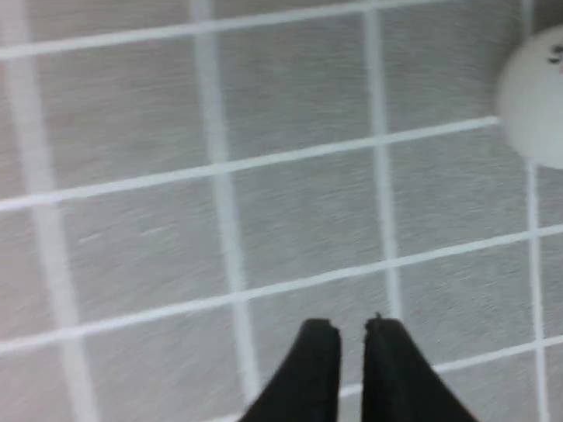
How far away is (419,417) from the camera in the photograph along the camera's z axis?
0.272 feet

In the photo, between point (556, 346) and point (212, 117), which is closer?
point (212, 117)

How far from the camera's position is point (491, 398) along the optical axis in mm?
231

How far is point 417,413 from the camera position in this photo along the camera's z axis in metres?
0.084

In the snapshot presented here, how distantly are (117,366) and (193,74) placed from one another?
0.286 ft

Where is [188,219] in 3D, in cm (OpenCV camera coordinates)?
(-2.7, 0.3, 20.4)

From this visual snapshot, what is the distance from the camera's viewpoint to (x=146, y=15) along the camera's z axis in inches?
7.55

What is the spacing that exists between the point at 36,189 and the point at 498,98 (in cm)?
13.2

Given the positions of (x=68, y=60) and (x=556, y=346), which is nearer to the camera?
(x=68, y=60)

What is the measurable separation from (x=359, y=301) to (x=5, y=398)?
0.345ft

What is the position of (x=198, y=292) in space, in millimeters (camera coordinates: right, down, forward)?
(-24, 24, 209)

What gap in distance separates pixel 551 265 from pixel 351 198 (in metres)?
0.072

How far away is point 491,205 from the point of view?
21.6 centimetres

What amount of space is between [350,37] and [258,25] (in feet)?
0.087

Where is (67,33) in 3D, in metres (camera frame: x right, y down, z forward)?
(-0.056, -0.047, 0.190)

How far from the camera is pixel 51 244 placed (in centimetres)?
20.0

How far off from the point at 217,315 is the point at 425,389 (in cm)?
12.7

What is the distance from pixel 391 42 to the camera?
20.1 centimetres

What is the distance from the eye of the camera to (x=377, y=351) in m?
0.101

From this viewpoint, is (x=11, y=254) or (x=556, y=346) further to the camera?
(x=556, y=346)

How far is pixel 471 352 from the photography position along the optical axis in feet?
0.741
